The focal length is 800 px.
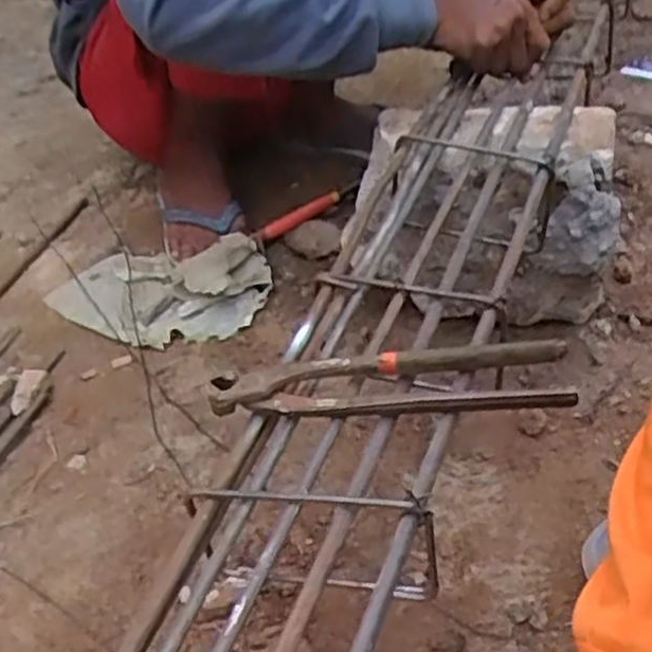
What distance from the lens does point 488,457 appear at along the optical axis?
68.9cm

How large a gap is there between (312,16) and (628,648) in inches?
23.75

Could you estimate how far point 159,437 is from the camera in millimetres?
773

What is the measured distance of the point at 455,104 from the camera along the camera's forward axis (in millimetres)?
775

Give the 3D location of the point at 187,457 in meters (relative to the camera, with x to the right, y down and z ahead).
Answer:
(-0.127, 0.123, 0.750)

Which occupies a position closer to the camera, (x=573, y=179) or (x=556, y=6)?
(x=573, y=179)

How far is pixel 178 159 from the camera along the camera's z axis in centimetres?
102.6

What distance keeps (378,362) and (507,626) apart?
231 mm

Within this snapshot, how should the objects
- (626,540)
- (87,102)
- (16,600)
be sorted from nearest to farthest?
(626,540) → (16,600) → (87,102)

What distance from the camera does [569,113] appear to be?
723 millimetres

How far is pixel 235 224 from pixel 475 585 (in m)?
0.54

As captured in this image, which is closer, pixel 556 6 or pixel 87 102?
pixel 556 6

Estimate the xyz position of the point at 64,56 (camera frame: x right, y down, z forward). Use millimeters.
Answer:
(-304, -314, 999)

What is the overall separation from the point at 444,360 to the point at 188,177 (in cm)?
67.4

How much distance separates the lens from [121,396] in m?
0.84

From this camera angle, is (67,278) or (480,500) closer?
(480,500)

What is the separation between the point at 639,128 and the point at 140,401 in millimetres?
763

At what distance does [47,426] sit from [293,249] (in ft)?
1.10

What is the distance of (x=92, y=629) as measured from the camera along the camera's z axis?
0.63 m

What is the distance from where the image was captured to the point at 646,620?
30.1 cm

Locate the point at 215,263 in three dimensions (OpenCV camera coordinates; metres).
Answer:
(-0.119, -0.067, 0.896)

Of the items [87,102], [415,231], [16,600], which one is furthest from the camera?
[87,102]

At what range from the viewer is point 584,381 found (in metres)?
0.74
